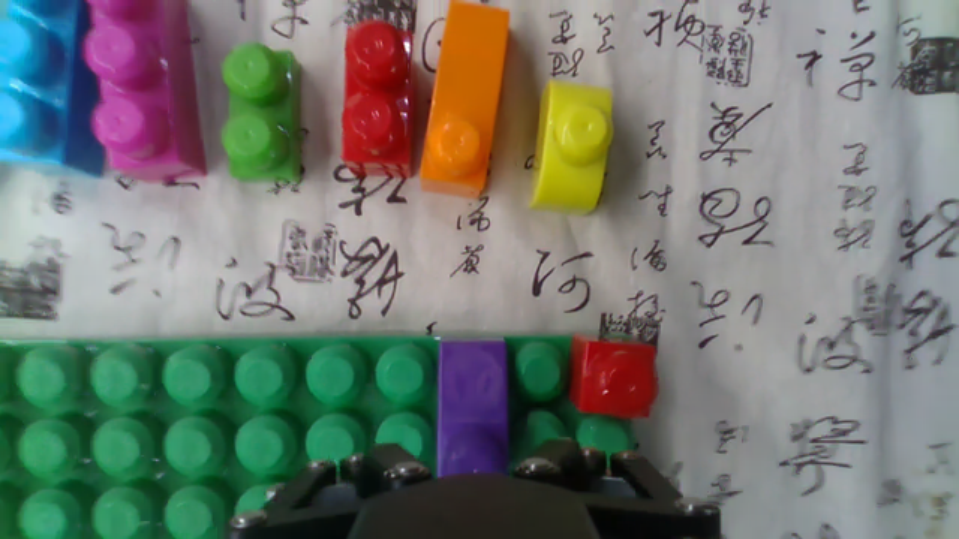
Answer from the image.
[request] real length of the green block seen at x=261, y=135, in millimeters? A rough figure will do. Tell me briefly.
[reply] around 63 millimetres
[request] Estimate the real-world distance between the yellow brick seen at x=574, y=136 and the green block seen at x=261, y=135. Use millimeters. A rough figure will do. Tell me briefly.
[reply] Estimated: 147 millimetres.
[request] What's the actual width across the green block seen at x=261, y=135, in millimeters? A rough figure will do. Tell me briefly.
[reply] Roughly 33 millimetres.
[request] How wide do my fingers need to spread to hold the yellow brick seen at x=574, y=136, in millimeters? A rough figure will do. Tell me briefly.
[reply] Roughly 35 millimetres.
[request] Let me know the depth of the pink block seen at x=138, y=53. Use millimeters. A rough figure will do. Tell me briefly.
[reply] It's about 300 millimetres away.
